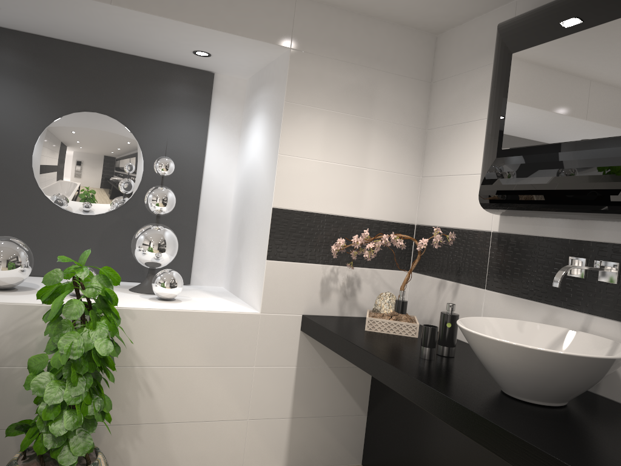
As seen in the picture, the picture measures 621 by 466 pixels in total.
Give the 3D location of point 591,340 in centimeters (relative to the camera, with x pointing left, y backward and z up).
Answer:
(-102, -195, -45)

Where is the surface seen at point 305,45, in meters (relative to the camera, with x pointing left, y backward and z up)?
(0.03, -2.86, 0.90)

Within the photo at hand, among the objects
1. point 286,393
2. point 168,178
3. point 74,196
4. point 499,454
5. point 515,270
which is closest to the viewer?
point 499,454

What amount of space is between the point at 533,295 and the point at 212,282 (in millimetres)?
2052

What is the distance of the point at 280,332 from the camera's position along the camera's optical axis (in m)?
2.86

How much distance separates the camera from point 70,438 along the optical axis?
84.7 inches

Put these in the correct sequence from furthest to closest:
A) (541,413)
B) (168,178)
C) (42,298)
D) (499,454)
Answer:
(168,178), (42,298), (541,413), (499,454)

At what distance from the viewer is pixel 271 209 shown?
9.27 feet

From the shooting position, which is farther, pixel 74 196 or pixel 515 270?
pixel 74 196

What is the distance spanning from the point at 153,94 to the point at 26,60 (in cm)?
71

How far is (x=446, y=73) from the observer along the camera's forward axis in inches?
120

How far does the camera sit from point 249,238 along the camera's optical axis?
3.14 meters

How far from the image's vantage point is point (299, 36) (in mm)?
2844

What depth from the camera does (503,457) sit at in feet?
4.89

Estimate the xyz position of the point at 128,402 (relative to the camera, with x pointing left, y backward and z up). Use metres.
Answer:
(0.87, -2.58, -0.90)

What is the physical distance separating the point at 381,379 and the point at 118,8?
80.3 inches

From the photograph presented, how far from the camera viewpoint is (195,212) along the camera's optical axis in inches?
137

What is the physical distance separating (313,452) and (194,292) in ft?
3.72

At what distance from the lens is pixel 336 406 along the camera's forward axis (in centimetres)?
301

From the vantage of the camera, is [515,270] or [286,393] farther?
[286,393]

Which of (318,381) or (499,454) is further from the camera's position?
(318,381)

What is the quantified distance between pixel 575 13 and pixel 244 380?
2.22 m

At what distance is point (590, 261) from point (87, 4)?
8.07 ft
